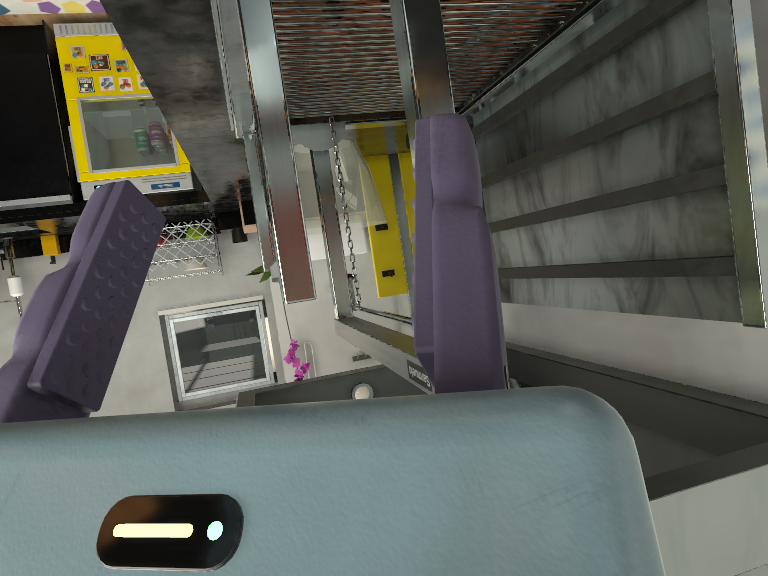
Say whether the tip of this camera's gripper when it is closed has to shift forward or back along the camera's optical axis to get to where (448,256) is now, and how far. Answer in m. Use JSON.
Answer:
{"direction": "back", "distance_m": 0.029}

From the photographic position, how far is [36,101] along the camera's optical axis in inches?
91.09

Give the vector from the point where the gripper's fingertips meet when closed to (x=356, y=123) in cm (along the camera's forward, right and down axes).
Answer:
(125.5, -8.2, -41.3)

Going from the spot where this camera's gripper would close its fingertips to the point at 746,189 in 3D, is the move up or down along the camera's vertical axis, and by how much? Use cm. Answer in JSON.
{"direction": "up", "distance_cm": 10.0}

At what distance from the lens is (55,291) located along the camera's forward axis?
0.109 m

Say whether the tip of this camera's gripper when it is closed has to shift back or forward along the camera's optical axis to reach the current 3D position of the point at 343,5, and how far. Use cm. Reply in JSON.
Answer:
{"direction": "forward", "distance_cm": 66.1}

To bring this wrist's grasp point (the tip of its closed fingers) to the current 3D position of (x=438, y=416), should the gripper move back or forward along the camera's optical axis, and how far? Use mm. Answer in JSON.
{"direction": "back", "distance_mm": 56}

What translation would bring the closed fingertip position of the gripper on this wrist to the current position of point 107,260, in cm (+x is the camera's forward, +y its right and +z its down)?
(0.2, -7.2, 2.5)

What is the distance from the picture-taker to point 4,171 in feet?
7.499

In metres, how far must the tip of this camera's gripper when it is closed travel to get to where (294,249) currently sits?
0.422

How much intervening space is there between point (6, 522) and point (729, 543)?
825 millimetres

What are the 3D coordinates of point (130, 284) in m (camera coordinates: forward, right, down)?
(0.123, -0.062, -0.001)

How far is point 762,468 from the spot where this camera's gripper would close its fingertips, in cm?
78.5

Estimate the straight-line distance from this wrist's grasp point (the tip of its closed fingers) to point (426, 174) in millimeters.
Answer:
19

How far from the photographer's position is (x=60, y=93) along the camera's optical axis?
2.411 metres

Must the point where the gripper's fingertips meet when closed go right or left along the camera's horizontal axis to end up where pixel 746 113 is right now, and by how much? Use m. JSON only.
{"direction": "right", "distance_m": 0.470}

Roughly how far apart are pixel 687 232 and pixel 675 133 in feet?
0.517

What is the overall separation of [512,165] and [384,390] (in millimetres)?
857

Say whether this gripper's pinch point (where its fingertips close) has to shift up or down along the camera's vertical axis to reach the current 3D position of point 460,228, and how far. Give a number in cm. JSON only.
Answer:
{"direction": "down", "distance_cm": 2.1}

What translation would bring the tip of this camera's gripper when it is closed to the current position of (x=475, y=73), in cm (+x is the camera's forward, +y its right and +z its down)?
(105.2, 20.3, -46.2)
